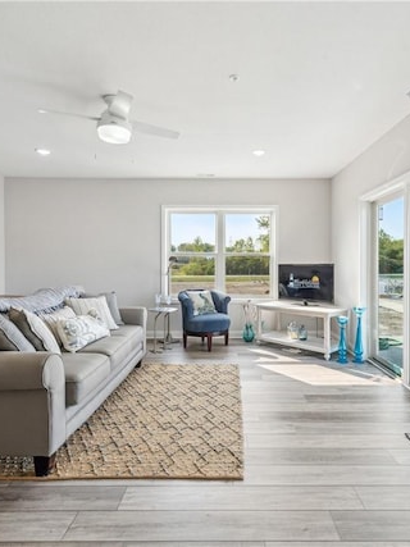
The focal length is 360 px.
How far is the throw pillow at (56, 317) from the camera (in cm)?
311.9
